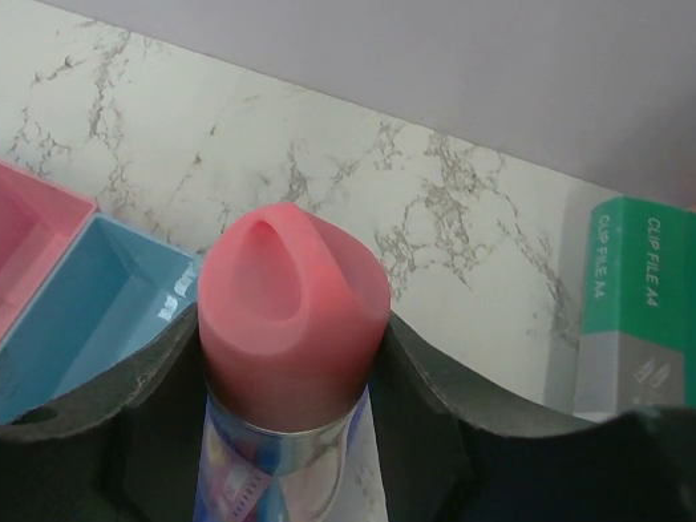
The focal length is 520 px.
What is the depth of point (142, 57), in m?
0.39
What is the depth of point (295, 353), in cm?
9.9
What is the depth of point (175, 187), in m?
0.34
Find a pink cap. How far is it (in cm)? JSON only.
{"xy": [294, 296], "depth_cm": 10.4}
